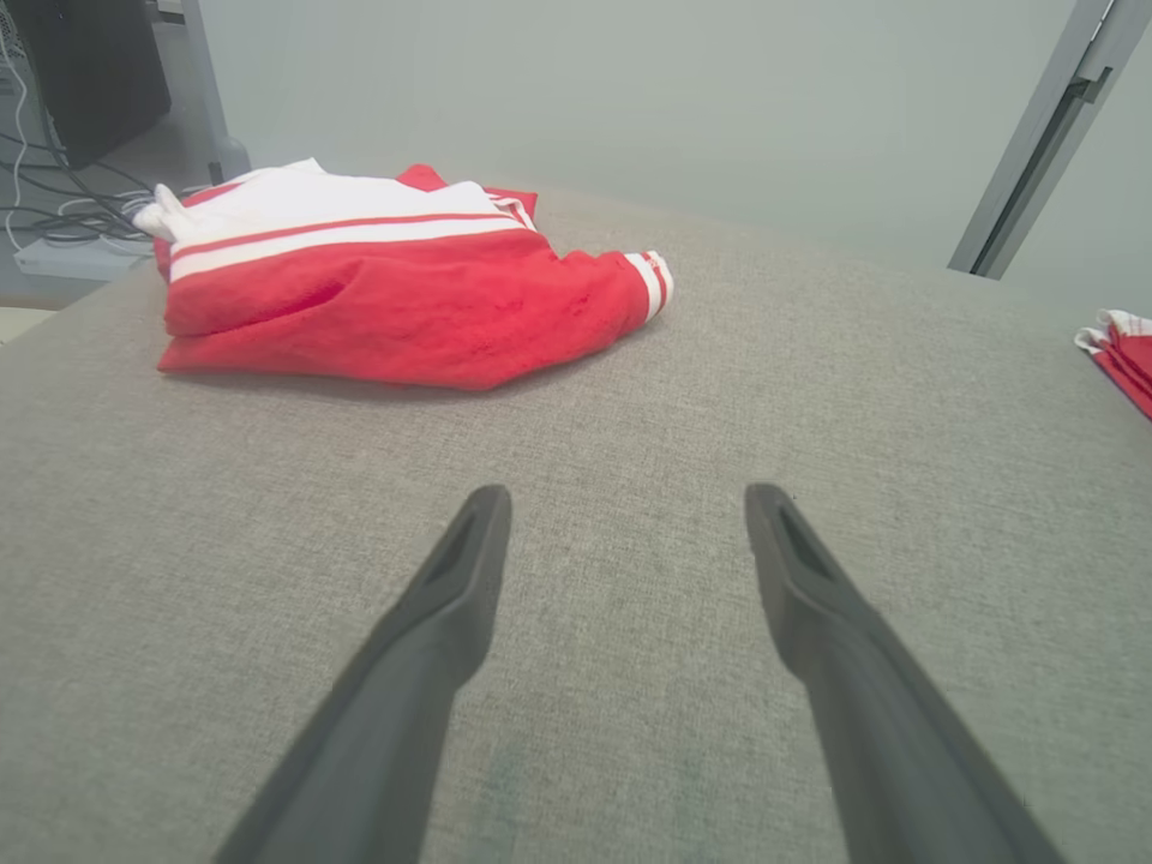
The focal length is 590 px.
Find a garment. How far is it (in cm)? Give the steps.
Pixel: (354, 277)
Endpoints: (160, 260), (672, 291)
Span in the image = √((672 - 160)² + (291 - 260)²) = 513 px
Actual span ≈ 19.5 cm
Depth = focal length · actual span / span in the image = 590 · 19.5 / 513 = 22.4 cm
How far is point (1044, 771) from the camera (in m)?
0.158
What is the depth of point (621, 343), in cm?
26.3
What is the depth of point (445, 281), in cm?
21.8
